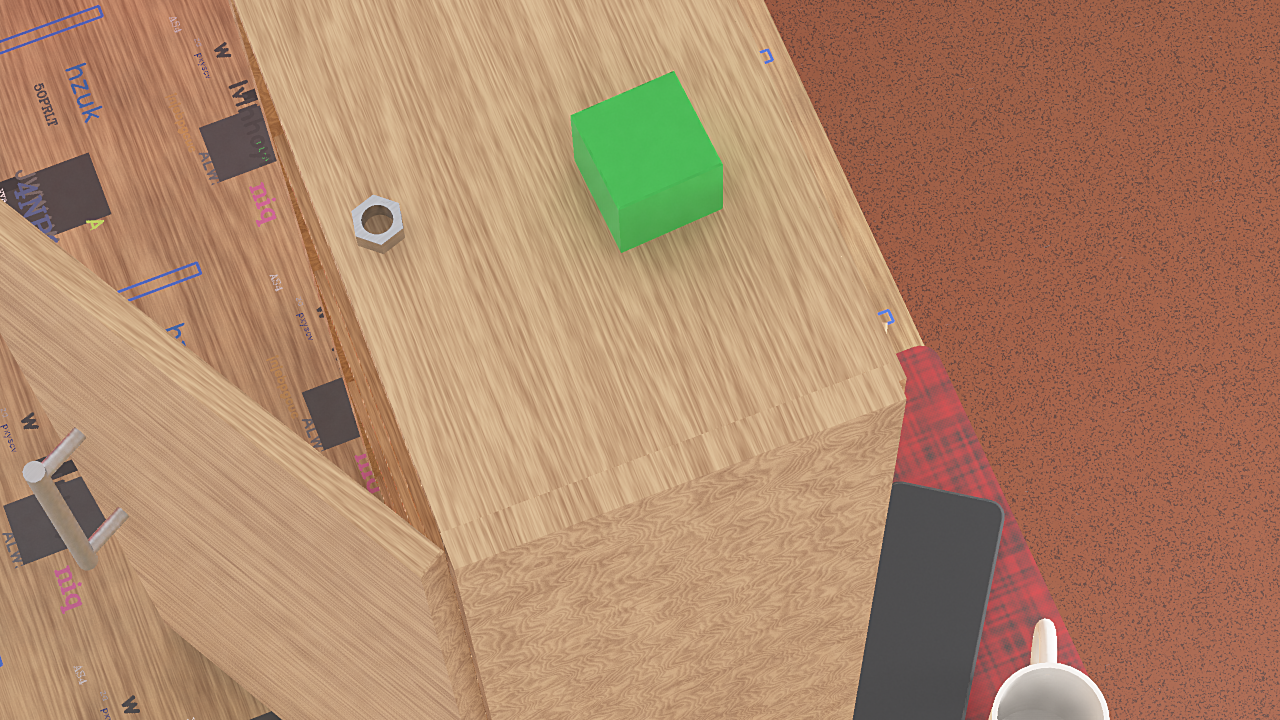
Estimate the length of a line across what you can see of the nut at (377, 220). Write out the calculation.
Physical size ≈ 2.5 cm
Edge pixels: (373, 195), (383, 253)
Size in the image = sqrt((383 - 373)^2 + (253 - 195)^2) = 59 px
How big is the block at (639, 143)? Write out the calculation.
Physical size ≈ 6.1 cm
Edge pixels: (618, 94), (677, 228)
Size in the image = sqrt((677 - 618)^2 + (228 - 94)^2) = 146 px
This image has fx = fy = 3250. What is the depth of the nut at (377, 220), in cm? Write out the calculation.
Depth = focal length * physical size / size in the image = 3250 * 2.5 / 59 = 137.7 cm
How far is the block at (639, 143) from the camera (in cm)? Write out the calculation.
Depth = focal length * physical size / size in the image = 3250 * 6.1 / 146 = 135.8 cm
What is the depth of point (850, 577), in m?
1.489
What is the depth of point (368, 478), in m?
1.986
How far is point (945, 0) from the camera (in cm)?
305.7
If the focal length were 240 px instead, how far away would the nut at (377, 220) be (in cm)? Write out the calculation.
Depth = focal length * physical size / size in the image = 240 * 2.5 / 59 = 10.2 cm
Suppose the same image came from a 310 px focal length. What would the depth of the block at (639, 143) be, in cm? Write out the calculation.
Depth = focal length * physical size / size in the image = 310 * 6.1 / 146 = 13.0 cm
